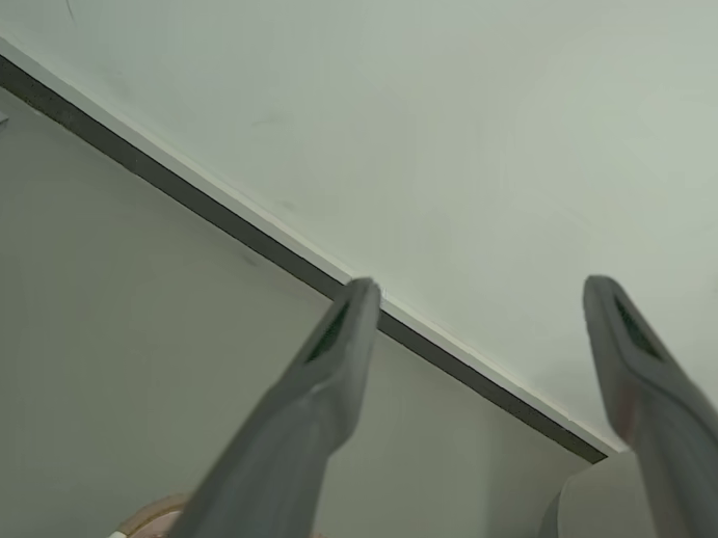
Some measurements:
Operator: How far away from the viewer does point [517, 50] sit? Give it in metres. Reply in plain English.
Robot: That's 0.554 meters.
Operator: How far away from the viewer does point [437, 95] sit? Give it in metres. Reply in plain English.
Robot: That's 0.609 meters.
Operator: How far away from the viewer does point [218, 111] sit? Give it in metres. Reply in plain English.
Robot: That's 0.695 meters.
Operator: How far away from the viewer does point [100, 395] sit? Give it in metres. Reply in plain English.
Robot: That's 0.578 meters.
Operator: How far away from the viewer does point [214, 251] sit? Give it in metres. Reply in plain English.
Robot: That's 0.774 meters.
Operator: How far away from the viewer does point [680, 236] sit? Give it in metres. Reply in plain English.
Robot: That's 0.633 meters.
Operator: Looking at this photo, what's the depth of point [290, 223]? Give it in metres. Reply in plain English.
Robot: Estimated at 0.775 meters.
Operator: What's the spatial distance between point [437, 95] and point [517, 50]? Give it in metres. Reply in plain English.
Robot: Best guess: 0.109 meters.
